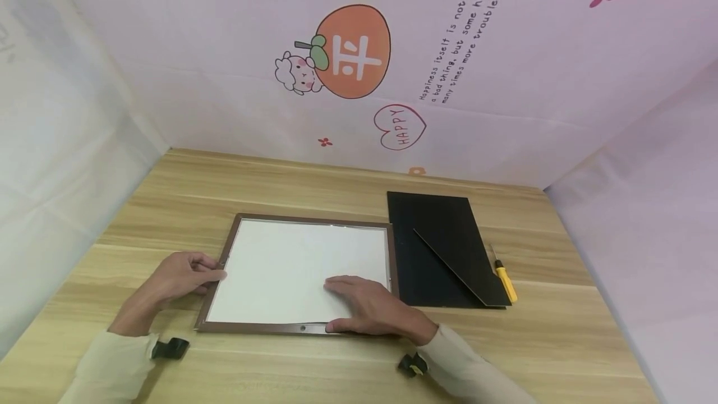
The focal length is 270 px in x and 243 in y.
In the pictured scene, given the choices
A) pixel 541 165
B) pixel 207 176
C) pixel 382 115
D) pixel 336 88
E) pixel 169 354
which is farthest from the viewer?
pixel 541 165

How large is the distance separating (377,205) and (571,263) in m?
0.446

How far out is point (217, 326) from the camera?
41.4 centimetres

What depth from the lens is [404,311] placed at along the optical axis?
1.267 feet

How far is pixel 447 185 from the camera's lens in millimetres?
710

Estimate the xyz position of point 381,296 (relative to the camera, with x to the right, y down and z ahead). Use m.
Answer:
(0.046, 0.163, 0.413)

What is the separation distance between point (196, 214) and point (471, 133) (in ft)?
1.983

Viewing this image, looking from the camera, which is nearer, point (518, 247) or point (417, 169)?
point (518, 247)

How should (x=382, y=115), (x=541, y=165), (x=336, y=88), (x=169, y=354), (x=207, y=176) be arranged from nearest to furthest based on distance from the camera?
(x=169, y=354)
(x=336, y=88)
(x=382, y=115)
(x=207, y=176)
(x=541, y=165)

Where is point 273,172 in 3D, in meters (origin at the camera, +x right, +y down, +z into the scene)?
(-0.185, -0.075, 0.631)

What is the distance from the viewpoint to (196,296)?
18.14 inches

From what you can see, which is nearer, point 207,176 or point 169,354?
point 169,354

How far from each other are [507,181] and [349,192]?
1.430ft

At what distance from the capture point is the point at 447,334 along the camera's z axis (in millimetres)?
357

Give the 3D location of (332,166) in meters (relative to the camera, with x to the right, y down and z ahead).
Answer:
(-0.050, -0.098, 0.684)

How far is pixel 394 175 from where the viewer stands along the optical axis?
69.8 centimetres

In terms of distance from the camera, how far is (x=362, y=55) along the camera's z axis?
42.9 centimetres

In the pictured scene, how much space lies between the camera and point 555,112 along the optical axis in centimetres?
50.9

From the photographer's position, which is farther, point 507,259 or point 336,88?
point 507,259

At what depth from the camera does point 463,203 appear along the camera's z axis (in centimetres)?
67.4

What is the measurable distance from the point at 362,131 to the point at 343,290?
36.7 centimetres

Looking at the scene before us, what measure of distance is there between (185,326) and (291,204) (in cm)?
29.7

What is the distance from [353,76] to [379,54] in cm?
5.9
